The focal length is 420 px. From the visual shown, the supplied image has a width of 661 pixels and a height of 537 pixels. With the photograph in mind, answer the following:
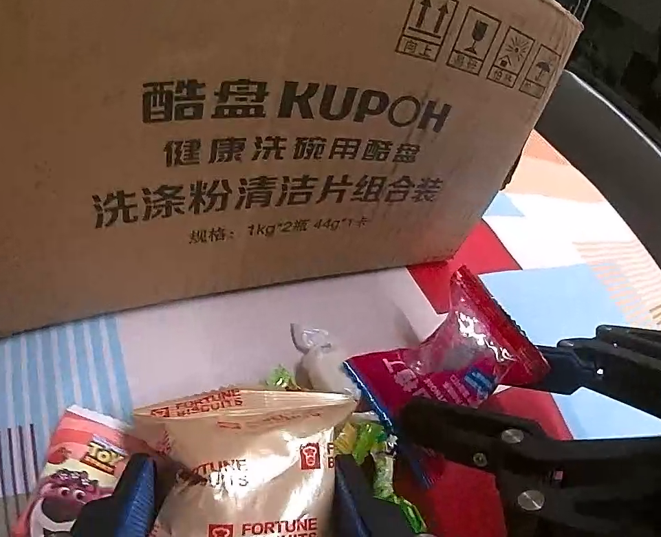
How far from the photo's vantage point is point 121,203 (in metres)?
0.114

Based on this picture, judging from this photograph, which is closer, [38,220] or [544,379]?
[38,220]

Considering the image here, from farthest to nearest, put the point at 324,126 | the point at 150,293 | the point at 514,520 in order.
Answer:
the point at 150,293 > the point at 324,126 > the point at 514,520

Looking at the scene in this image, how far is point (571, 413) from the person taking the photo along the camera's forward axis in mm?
192

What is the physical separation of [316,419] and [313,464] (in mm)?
13

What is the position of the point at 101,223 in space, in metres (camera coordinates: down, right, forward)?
(-0.016, -0.068, 0.115)

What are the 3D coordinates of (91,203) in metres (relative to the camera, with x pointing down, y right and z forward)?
(-0.022, -0.068, 0.108)

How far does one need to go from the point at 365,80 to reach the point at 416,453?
0.129 meters

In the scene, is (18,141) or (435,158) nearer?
(18,141)

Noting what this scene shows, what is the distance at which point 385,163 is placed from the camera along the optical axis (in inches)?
5.98

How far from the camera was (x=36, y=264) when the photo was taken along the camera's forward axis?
112mm

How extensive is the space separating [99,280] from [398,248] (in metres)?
0.132

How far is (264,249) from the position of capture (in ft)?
0.525

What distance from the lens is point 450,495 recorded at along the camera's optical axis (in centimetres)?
14.1

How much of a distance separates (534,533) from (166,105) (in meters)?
0.136

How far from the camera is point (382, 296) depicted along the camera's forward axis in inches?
7.95

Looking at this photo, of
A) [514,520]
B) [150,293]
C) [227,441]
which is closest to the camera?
[514,520]

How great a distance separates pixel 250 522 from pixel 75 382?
8.6cm

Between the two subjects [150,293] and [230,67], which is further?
[150,293]

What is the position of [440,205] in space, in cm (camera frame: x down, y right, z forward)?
(-2.9, 5.0, 18.8)

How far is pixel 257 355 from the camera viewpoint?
158 mm

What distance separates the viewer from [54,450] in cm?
10.0

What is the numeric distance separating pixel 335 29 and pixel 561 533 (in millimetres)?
133
